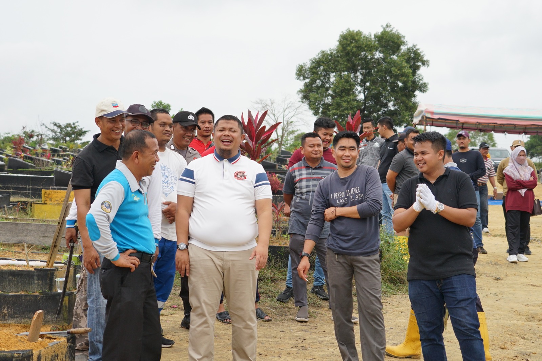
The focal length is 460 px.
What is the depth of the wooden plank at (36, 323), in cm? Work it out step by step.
Opposite edges: (40, 309), (32, 341)
Actual size ≈ 23.3 cm
Size in pixels = √((40 - 32)² + (341 - 309)²) = 33 px
Distance = focal length · actual size / size in pixels = 460 · 23.3 / 33 = 324.8 cm
